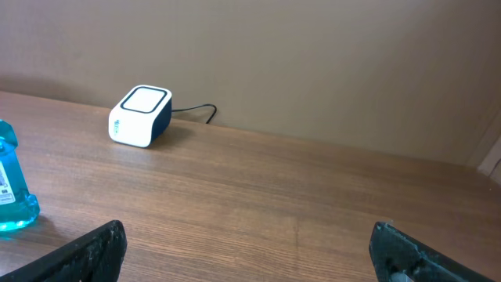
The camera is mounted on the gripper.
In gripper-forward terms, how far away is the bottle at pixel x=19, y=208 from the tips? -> 15.1 centimeters
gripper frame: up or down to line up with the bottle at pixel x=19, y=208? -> Down
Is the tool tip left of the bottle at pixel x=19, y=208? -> No
